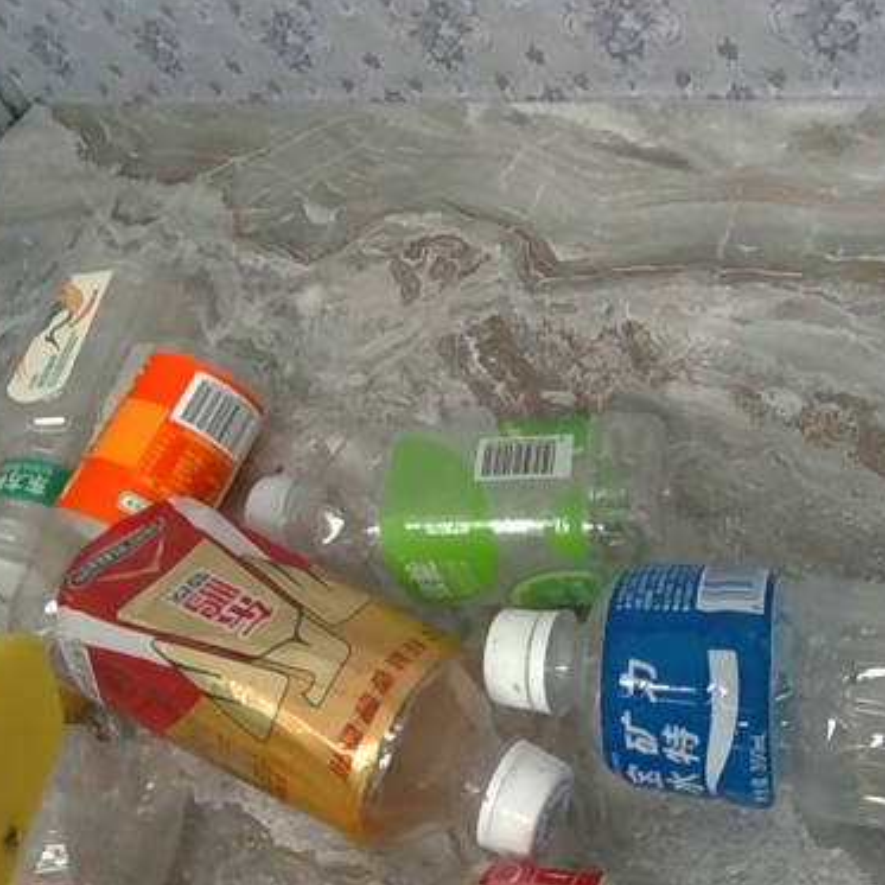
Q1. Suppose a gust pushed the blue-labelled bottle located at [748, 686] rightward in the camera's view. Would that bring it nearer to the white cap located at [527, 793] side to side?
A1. no

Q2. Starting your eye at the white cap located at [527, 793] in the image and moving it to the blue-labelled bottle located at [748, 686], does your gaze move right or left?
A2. right

